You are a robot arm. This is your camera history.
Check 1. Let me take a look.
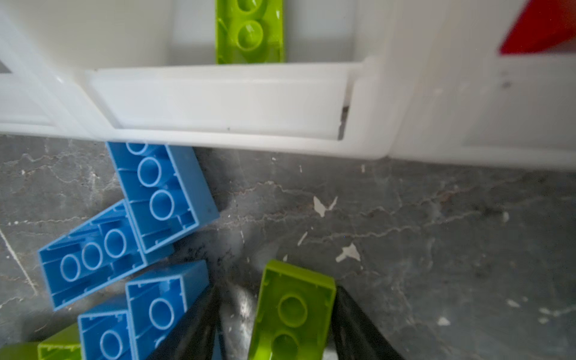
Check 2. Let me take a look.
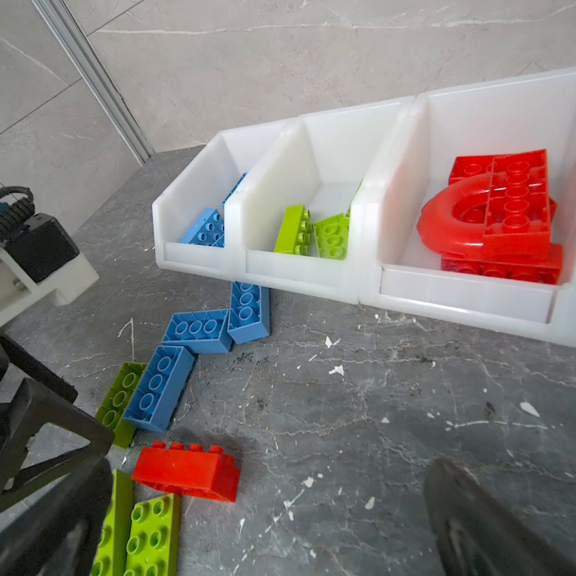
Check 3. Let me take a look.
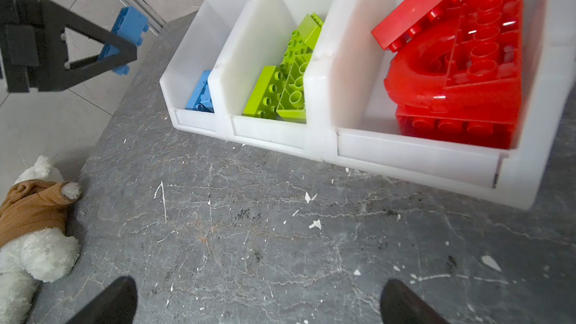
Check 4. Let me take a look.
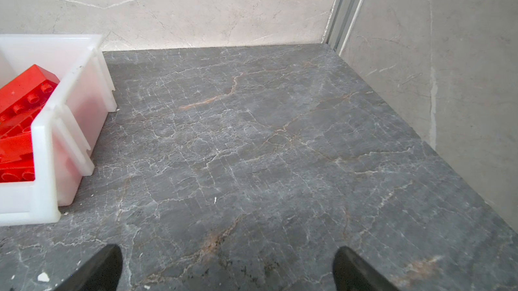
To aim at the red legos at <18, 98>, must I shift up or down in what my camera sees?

up

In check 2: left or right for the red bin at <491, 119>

right

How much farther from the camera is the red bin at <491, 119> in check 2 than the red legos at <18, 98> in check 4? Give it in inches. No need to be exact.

2 inches

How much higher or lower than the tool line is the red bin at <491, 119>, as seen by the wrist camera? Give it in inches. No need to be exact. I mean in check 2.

up: 3 inches

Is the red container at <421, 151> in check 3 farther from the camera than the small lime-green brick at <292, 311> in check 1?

yes

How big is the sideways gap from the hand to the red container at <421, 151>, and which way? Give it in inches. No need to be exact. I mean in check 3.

right: 4 inches

